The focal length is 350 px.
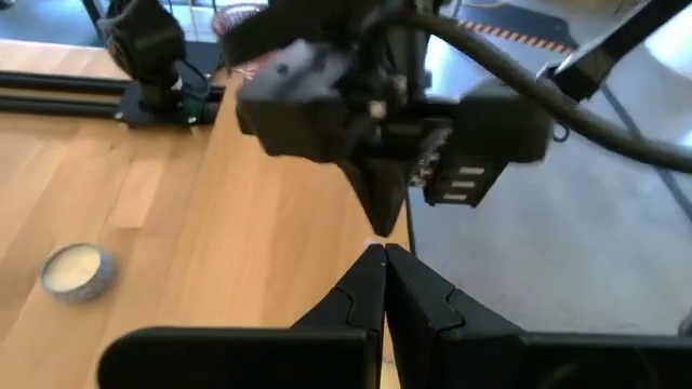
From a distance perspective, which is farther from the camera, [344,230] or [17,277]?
[17,277]

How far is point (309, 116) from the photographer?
138mm

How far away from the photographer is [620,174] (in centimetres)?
179.8

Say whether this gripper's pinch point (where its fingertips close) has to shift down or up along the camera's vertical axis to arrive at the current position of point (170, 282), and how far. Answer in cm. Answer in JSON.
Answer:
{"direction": "down", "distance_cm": 4.7}

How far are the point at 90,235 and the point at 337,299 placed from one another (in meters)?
0.493

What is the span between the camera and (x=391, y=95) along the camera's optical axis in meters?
0.175

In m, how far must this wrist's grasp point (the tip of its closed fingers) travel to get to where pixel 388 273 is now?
0.024

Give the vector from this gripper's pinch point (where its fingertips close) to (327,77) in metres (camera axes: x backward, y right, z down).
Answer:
(-0.030, -0.019, -0.067)

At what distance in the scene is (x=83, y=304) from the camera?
1.281 feet

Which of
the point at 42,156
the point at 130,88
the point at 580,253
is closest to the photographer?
the point at 42,156

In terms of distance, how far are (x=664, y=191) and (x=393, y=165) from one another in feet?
7.303

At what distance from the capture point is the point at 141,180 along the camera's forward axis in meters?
0.491

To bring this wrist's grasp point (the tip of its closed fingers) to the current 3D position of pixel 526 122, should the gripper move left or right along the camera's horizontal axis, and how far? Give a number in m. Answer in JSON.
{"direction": "right", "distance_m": 0.065}

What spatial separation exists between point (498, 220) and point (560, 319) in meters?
0.452

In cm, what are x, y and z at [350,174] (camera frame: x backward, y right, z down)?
(-22.4, 0.1, -1.5)

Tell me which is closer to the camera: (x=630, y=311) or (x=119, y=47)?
(x=119, y=47)

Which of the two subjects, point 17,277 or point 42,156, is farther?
point 42,156

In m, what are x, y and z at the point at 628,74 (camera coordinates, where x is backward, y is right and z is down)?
(-2.457, 1.984, -0.881)

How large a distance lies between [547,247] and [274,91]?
162.8cm

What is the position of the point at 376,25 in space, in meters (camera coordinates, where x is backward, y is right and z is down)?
(-0.158, 0.012, -0.078)

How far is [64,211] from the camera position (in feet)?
1.482

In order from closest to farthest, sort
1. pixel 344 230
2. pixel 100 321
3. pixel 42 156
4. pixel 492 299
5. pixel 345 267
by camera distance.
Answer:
pixel 345 267 < pixel 344 230 < pixel 100 321 < pixel 42 156 < pixel 492 299

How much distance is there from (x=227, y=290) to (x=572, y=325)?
1439 millimetres

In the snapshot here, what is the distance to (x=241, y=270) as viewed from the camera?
28.3 cm

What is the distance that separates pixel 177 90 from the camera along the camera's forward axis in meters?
0.535

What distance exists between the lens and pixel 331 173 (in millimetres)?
349

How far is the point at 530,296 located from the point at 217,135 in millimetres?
1370
